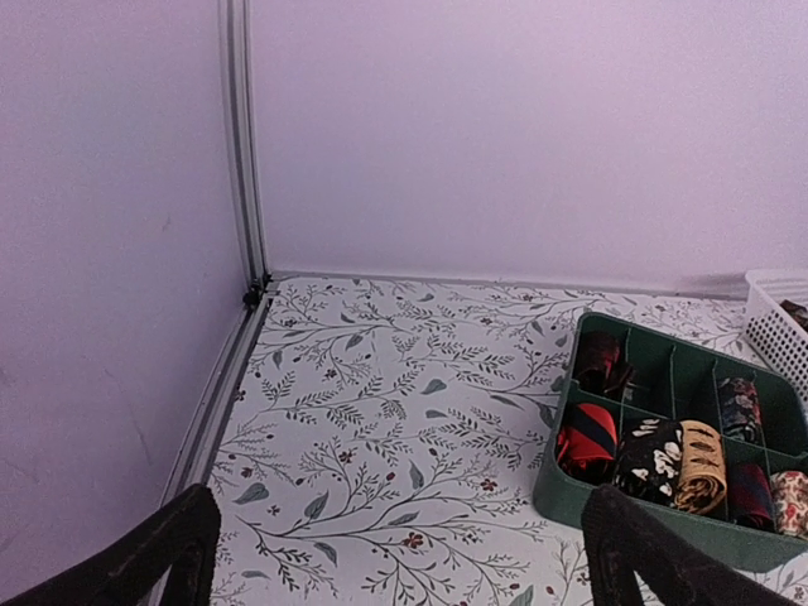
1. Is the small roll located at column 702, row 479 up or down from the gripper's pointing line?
down
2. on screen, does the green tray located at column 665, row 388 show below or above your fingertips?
above
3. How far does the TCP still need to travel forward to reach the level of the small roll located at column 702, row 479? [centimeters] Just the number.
13.3
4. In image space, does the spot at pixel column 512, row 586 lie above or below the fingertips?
below
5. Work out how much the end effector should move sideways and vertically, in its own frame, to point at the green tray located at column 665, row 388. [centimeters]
28.9 to the right, then 17.6 down
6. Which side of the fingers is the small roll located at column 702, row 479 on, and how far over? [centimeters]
26.5 to the right
